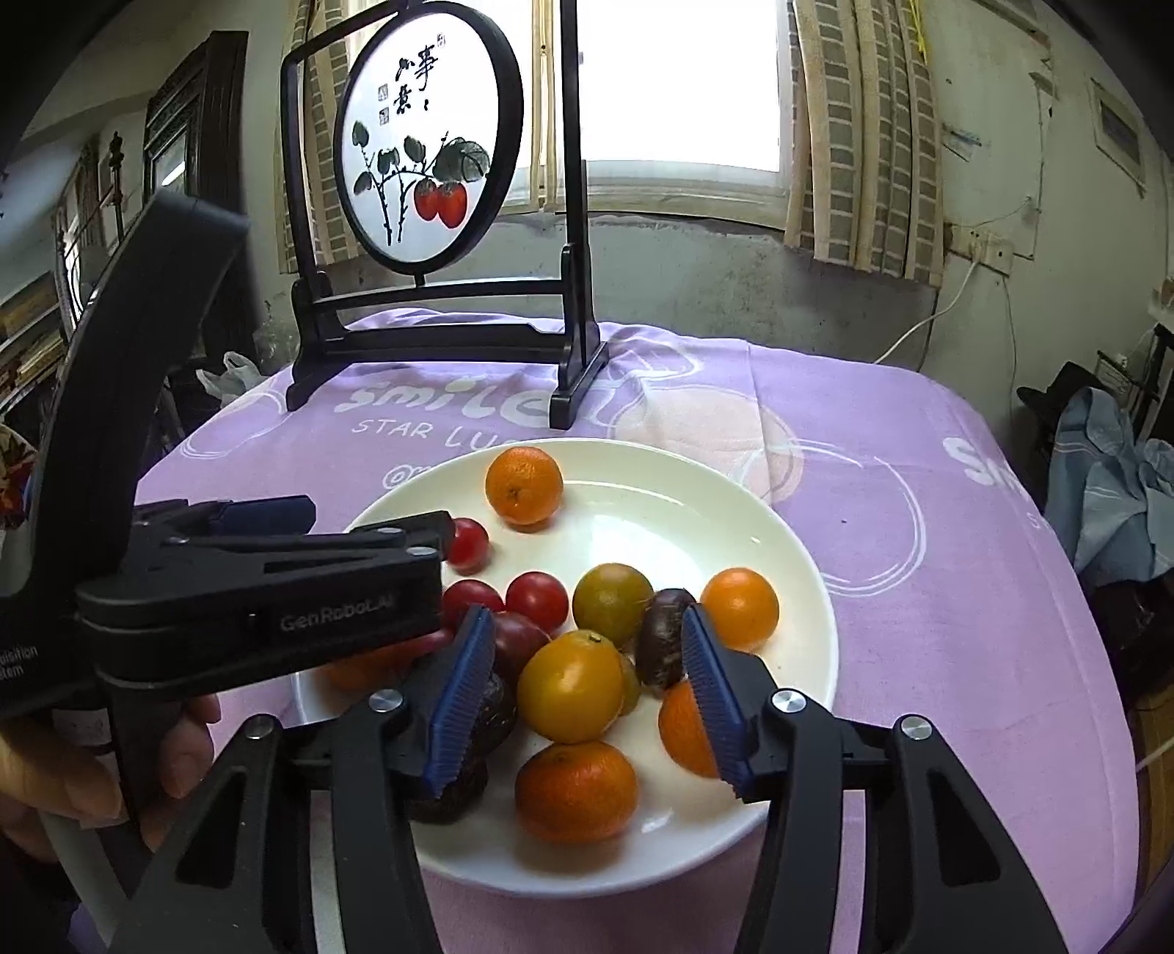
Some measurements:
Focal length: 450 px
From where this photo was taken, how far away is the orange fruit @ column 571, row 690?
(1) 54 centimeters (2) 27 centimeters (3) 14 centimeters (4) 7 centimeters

3

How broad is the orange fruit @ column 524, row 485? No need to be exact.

5 centimeters.

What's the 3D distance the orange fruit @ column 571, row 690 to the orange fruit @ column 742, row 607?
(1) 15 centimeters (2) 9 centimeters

2

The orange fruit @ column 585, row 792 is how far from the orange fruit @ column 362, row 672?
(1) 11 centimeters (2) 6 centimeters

1

